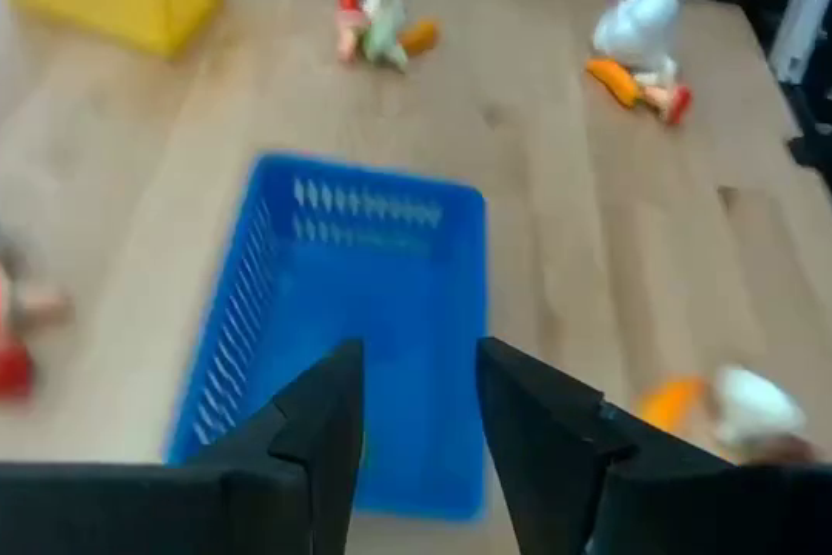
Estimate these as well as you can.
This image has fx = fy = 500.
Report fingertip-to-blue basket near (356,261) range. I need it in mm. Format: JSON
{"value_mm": 177}
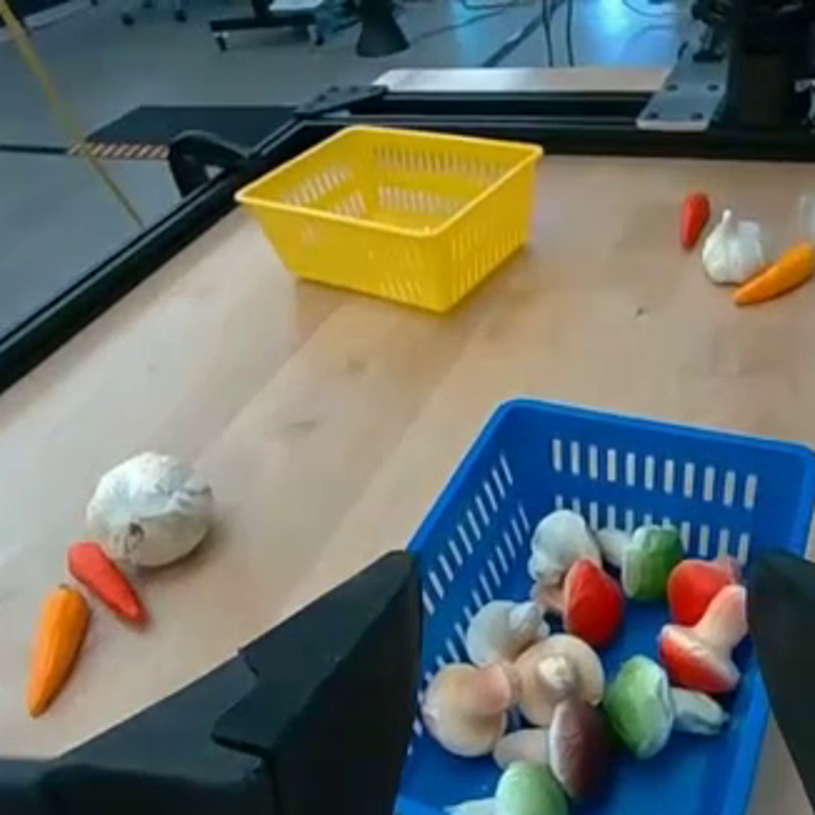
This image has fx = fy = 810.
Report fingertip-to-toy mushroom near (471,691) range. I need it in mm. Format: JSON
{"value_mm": 152}
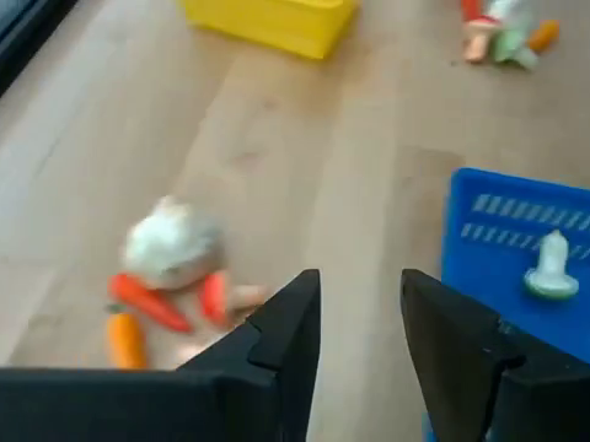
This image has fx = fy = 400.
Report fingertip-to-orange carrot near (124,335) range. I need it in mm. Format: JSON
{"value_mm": 153}
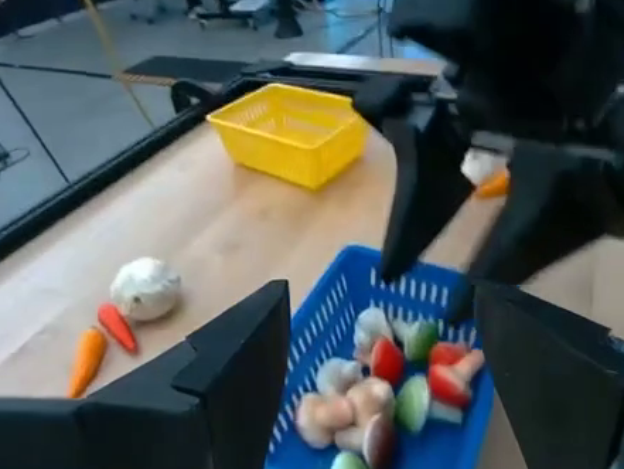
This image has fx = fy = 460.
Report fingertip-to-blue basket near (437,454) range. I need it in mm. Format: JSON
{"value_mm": 178}
